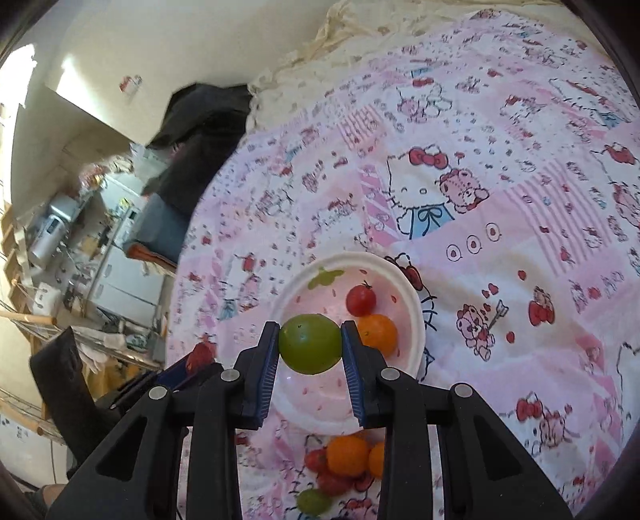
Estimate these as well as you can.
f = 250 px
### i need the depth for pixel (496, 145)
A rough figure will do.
19 centimetres

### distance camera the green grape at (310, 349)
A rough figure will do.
11 centimetres

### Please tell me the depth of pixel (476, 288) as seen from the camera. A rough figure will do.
17 centimetres

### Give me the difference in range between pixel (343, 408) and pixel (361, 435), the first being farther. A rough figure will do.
3 centimetres

